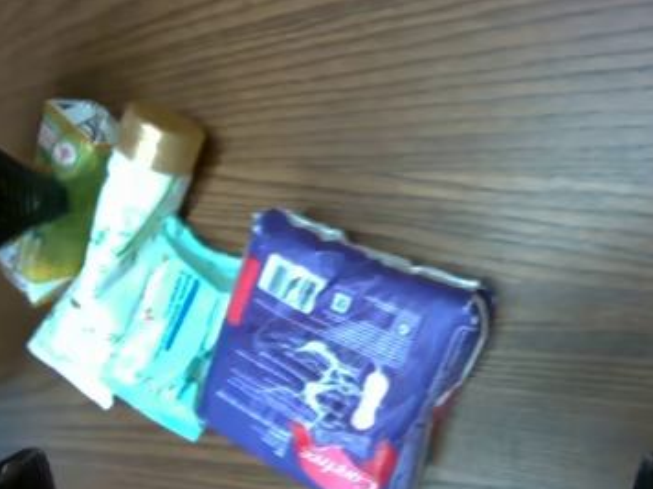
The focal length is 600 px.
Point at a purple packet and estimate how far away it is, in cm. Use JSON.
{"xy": [354, 328], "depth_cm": 28.4}
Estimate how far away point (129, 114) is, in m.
0.347
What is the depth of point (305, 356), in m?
0.296
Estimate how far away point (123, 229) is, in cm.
35.6
